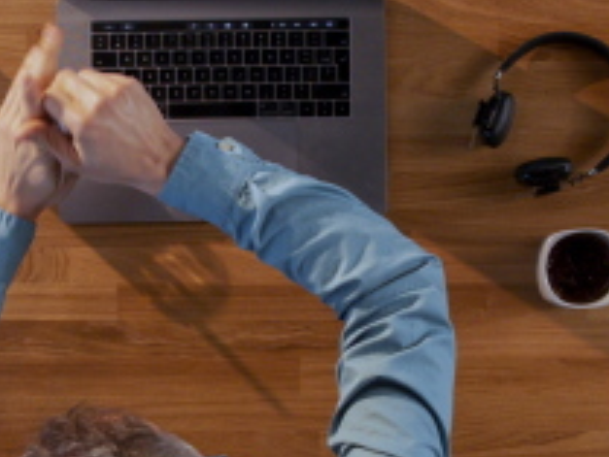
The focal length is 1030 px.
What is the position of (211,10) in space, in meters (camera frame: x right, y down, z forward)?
(-0.11, -0.26, 1.22)

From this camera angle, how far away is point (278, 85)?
48.4 inches

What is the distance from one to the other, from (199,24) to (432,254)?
383 millimetres

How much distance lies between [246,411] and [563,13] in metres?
0.62

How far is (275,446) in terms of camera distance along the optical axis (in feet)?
4.11

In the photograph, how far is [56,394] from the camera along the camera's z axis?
1.25 meters

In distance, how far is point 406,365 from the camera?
1.04 metres

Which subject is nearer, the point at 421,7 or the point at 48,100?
the point at 48,100

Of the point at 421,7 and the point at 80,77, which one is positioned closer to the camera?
the point at 80,77

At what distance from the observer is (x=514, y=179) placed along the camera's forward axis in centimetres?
126

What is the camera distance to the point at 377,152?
1.24 meters

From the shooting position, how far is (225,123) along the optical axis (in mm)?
1226

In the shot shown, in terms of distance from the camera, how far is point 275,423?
125 centimetres

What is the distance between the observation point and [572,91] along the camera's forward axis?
1.27 meters

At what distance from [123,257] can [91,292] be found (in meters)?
0.06

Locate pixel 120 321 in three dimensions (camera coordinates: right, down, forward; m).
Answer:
(-0.23, 0.11, 1.25)

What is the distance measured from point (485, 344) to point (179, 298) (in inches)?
14.8

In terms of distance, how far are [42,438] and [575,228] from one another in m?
0.71

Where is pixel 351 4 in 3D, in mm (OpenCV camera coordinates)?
(54, -265, 1248)

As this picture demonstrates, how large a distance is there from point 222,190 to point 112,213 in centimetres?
22
